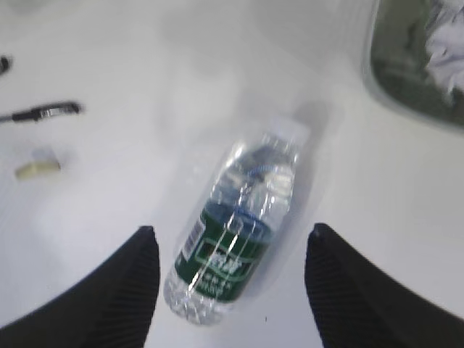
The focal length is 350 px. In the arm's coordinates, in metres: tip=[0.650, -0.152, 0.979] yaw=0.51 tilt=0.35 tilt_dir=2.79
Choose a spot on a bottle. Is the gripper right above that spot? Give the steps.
Bottle: pixel (247, 206)
Going straight down, the gripper lands at: (271, 162)
Error right in the image: about -0.016 m
Error up in the image: about -0.031 m
Image right, in the arm's axes = (cos(yaw), sin(yaw)) = (cos(0.51), sin(0.51)) = (0.873, 0.488)
Image up, in the arm's axes = (-sin(yaw), cos(yaw)) = (-0.488, 0.873)
Move = error right * image right + error up * image up = -0.016 * (0.873, 0.488) + (-0.031) * (-0.488, 0.873) = (0.001, -0.035) m
New position = tip + move = (0.650, -0.152) + (0.001, -0.035) = (0.651, -0.187) m
Distance to move = sqrt(0.001^2 + (-0.035)^2) = 0.035 m
Lined up (within 0.02 m)? 0.035 >= 0.02, so no
